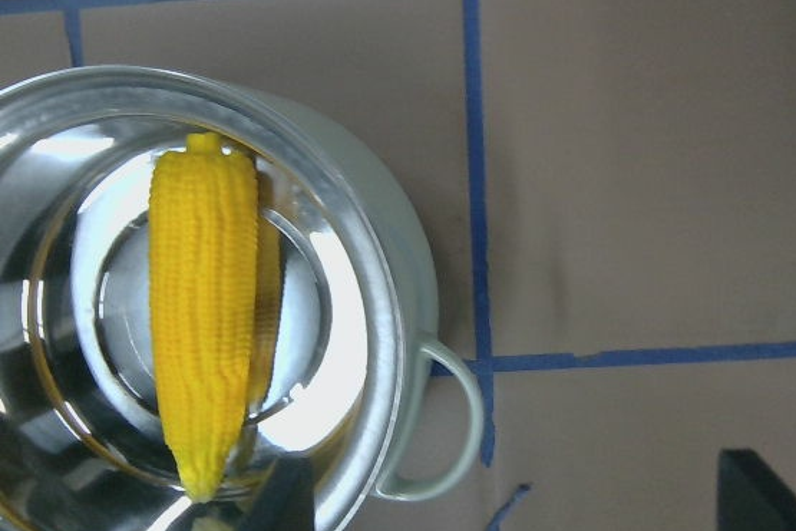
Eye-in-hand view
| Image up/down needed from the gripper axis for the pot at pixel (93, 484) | Down. |
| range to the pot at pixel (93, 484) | 351 millimeters. |
